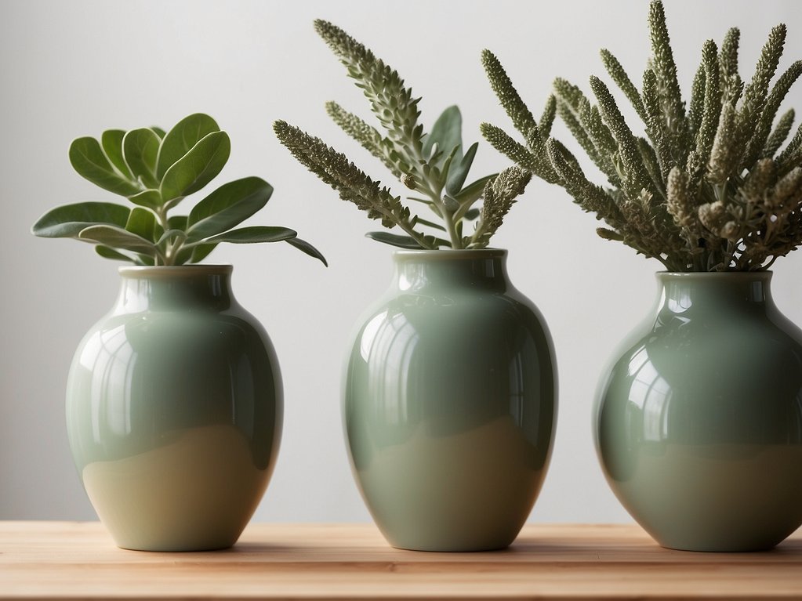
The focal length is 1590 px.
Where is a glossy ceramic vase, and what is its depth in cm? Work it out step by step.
Position in the image: (451, 403)
Edge pixels: (446, 548), (455, 252)
Size in pixels = sqrt((455 - 446)^2 + (548 - 252)^2) = 296 px
Physical size ≈ 19.3 cm
Distance = focal length * physical size / size in pixels = 1590 * 19.3 / 296 = 103.7 cm
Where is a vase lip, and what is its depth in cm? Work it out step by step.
Position in the image: (449, 254)
Edge pixels: (393, 255), (508, 252)
Size in pixels = sqrt((508 - 393)^2 + (255 - 252)^2) = 115 px
Physical size ≈ 7.6 cm
Distance = focal length * physical size / size in pixels = 1590 * 7.6 / 115 = 105.1 cm
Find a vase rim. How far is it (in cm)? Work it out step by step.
Position in the image: (172, 271)
Edge pixels: (119, 272), (233, 268)
Size in pixels = sqrt((233 - 119)^2 + (272 - 268)^2) = 114 px
Physical size ≈ 7.5 cm
Distance = focal length * physical size / size in pixels = 1590 * 7.5 / 114 = 104.6 cm
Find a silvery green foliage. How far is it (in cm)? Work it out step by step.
Position in the image: (157, 193)
Edge pixels: (47, 213), (324, 258)
Size in pixels = sqrt((324 - 47)^2 + (258 - 213)^2) = 281 px
Physical size ≈ 18.9 cm
Distance = focal length * physical size / size in pixels = 1590 * 18.9 / 281 = 106.9 cm
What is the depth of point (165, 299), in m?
1.05
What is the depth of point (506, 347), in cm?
102.7
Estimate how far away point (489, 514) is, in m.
1.04
